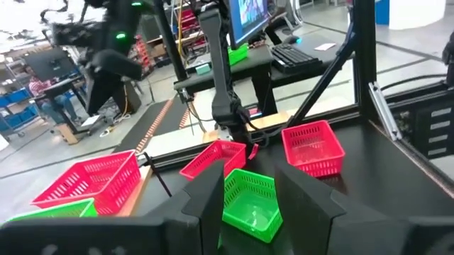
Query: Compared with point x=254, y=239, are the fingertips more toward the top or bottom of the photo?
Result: Top
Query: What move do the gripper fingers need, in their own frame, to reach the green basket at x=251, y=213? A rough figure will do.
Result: Right by 4 cm / down by 28 cm / forward by 30 cm
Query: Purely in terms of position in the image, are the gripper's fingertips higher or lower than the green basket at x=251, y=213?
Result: Higher
